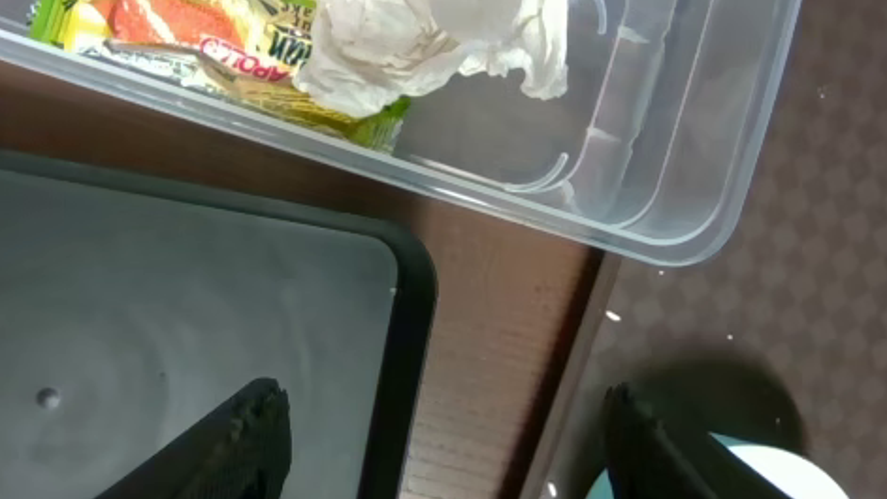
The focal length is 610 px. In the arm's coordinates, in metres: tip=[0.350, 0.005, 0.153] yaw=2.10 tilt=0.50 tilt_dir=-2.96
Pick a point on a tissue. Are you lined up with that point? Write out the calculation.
Tissue: pixel (430, 16)
Going straight down, the gripper lands at: (370, 282)
Offset right in the picture ≈ 0.014 m
Offset up in the picture ≈ 0.091 m
Picture right, in the arm's axes = (cos(yaw), sin(yaw)) = (cos(2.10), sin(2.10)) = (-0.505, 0.863)
Picture up, in the arm's axes = (-sin(yaw), cos(yaw)) = (-0.863, -0.505)
Move = offset right · picture right + offset up · picture up = 0.014 · (-0.505, 0.863) + 0.091 · (-0.863, -0.505) = (-0.086, -0.034) m
Target = tip + move = (0.350, 0.005) + (-0.086, -0.034) = (0.264, -0.029) m
Length of the move = √((-0.086)² + (-0.034)²) = 0.092 m
Lined up (within 0.02 m)? 0.092 ≥ 0.02, so no
